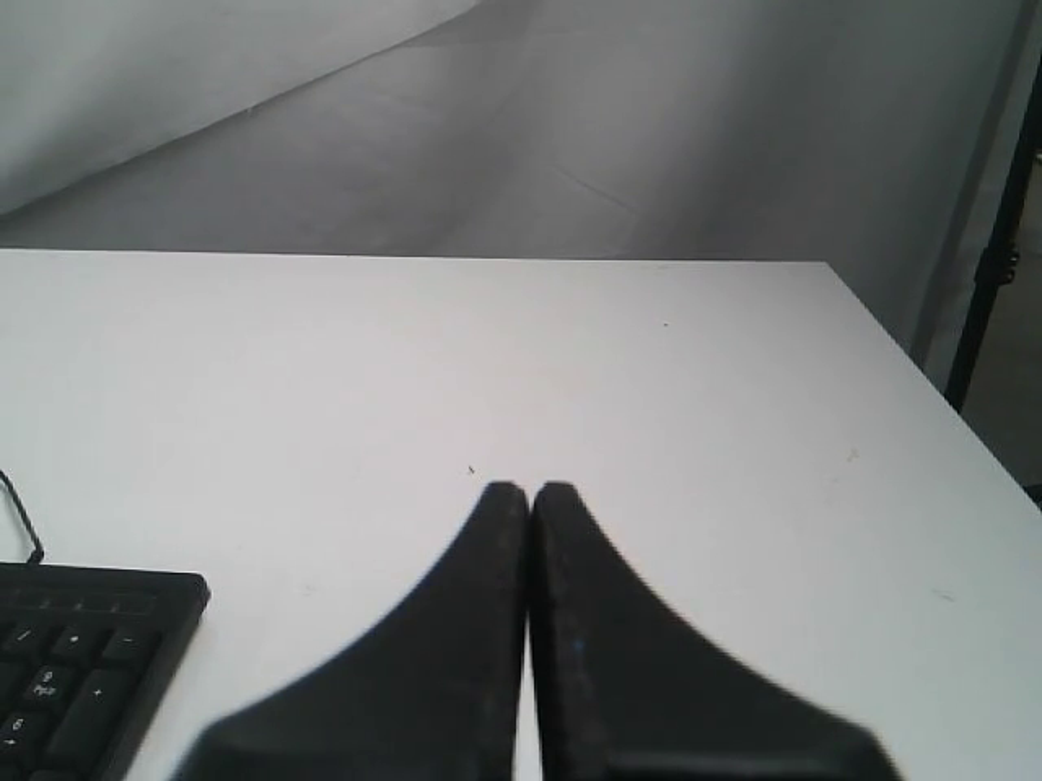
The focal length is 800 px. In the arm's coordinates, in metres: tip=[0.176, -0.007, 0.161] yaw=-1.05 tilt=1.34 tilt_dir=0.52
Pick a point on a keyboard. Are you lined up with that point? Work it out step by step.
Keyboard: at (91, 638)
Going straight down, the gripper lands: below the image
Error right in the image ≈ -0.159 m
Error up in the image ≈ 0.117 m
Image right, in the arm's axes = (cos(yaw), sin(yaw)) = (cos(-1.05), sin(-1.05)) = (0.498, -0.867)
Image up, in the arm's axes = (-sin(yaw), cos(yaw)) = (0.867, 0.498)
Move = error right × image right + error up × image up = -0.159 × (0.498, -0.867) + 0.117 × (0.867, 0.498) = (0.022, 0.196) m
Goal = tip + move = (0.176, -0.007) + (0.022, 0.196) = (0.198, 0.189) m
Length of the move = √(0.022² + 0.196²) = 0.197 m
Lined up (within 0.02 m)? 0.197 ≥ 0.02, so no
